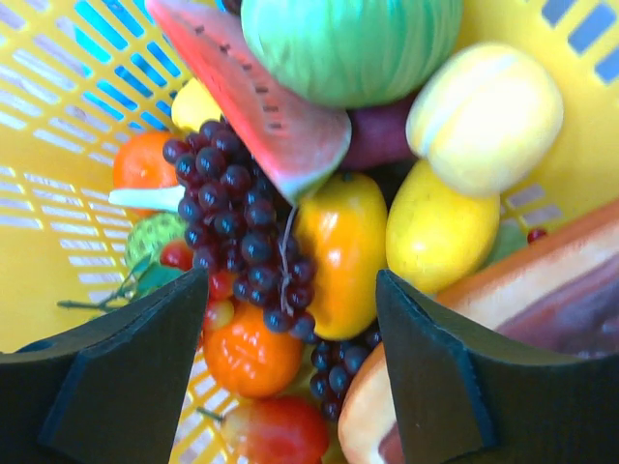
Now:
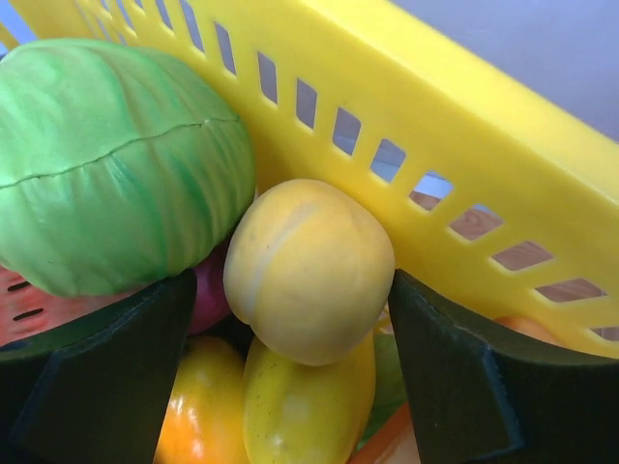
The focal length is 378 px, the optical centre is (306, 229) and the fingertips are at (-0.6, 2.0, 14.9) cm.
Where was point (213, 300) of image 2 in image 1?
[382, 142]
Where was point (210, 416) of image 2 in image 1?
[353, 232]
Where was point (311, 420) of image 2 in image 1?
[452, 238]
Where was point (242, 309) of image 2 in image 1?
[424, 139]
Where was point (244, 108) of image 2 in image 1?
out of view
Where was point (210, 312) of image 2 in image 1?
[379, 150]
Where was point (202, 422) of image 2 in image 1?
[346, 236]
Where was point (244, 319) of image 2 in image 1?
[421, 149]
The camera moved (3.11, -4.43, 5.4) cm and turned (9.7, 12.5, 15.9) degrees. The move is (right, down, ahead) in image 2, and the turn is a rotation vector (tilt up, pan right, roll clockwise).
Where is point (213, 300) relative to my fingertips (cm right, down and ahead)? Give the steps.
Match in image 1: (382, 142)
Lens distortion: small
Corrected for the turn = (382, 142) rotated by (-9.7, -12.5, -15.9) degrees = (282, 202)
Shift in y = 202 - 300 = -98 px
Pixels from centre = 202 - 229 = -27 px
Depth = (focal length * move down - pixels from centre * move ahead) / shift = (378 * (-4.43) - (-27) * 5.4) / (-98) = (-1674.54 - (-145.8)) / (-98) = -1528.74 / (-98) = 15.6 cm
Right of the camera = (x - centre x) * depth / focal length = (213 - 306) * 15.6 / 378 = -3.8 cm
Down from the camera = (y - centre y) * depth / focal length = (300 - 229) * 15.6 / 378 = 2.9 cm
Offset = (right, down, depth) - fingertips = (-3.8, 2.9, 15.6) - (-0.6, 2.0, 14.9) = (-3.2, 0.9, 0.7) cm
Between the fingers? maybe
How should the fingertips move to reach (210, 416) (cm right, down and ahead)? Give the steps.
Match in image 1: (353, 232)
Lens distortion: small
Corrected for the turn = (353, 232) rotated by (-9.7, -12.5, -15.9) degrees = (279, 294)
Shift in y = 294 - 416 = -122 px
Pixels from centre = 294 - 229 = 65 px
Depth = (focal length * move down - pixels from centre * move ahead) / shift = (378 * (-4.43) - 65 * 5.4) / (-122) = (-1674.54 - 351) / (-122) = -2025.54 / (-122) = 16.6 cm
Right of the camera = (x - centre x) * depth / focal length = (210 - 306) * 16.6 / 378 = -4.2 cm
Down from the camera = (y - centre y) * depth / focal length = (416 - 229) * 16.6 / 378 = 8.2 cm
Offset = (right, down, depth) - fingertips = (-4.2, 8.2, 16.6) - (-0.6, 2.0, 14.9) = (-3.6, 6.2, 1.7) cm
Between the fingers? no
